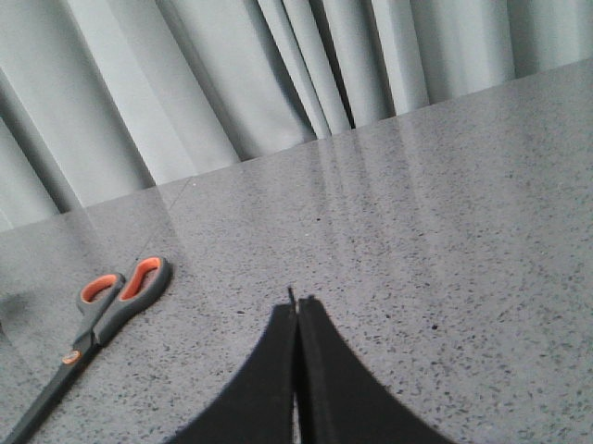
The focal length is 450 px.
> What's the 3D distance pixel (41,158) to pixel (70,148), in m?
0.067
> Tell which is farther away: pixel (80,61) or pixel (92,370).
pixel (80,61)
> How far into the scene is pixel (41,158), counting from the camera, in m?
0.683
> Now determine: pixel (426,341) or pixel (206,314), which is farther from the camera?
pixel (206,314)
